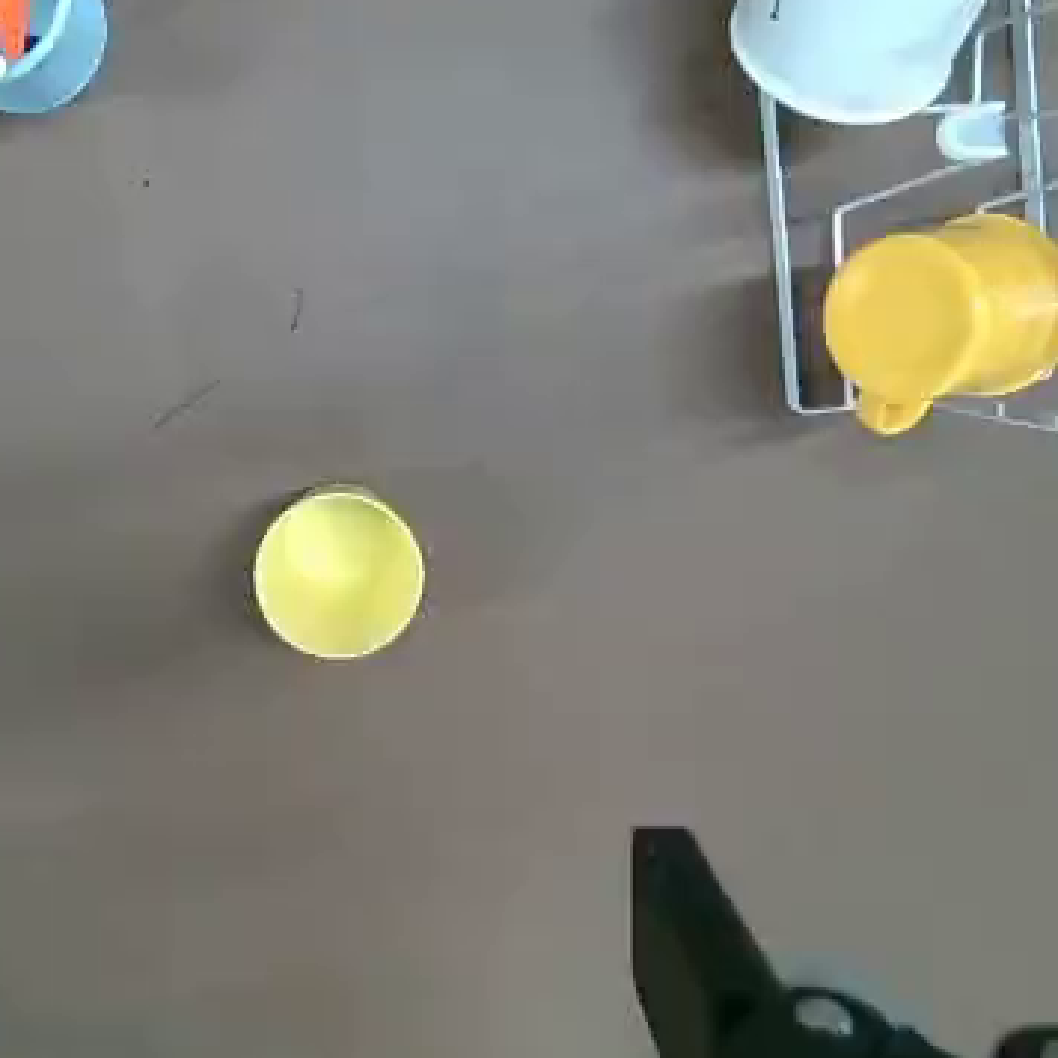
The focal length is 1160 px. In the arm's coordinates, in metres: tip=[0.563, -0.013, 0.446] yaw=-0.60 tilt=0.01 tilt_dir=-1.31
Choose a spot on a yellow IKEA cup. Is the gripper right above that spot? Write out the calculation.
Yellow IKEA cup: pixel (961, 307)
Where the gripper would land: (343, 433)
Gap right in the image ≈ 0.231 m
Gap up in the image ≈ 0.065 m
Image right, in the arm's axes = (cos(yaw), sin(yaw)) = (cos(-0.60), sin(-0.60)) = (0.825, -0.565)
Image up, in the arm's axes = (-sin(yaw), cos(yaw)) = (0.565, 0.825)
Move = gap right × image right + gap up × image up = 0.231 × (0.825, -0.565) + 0.065 × (0.565, 0.825) = (0.227, -0.077) m
Target = tip + move = (0.563, -0.013) + (0.227, -0.077) = (0.790, -0.090) m
Distance to move = √(0.227² + (-0.077)²) = 0.240 m
Lined up (within 0.02 m)? 0.240 ≥ 0.02, so no
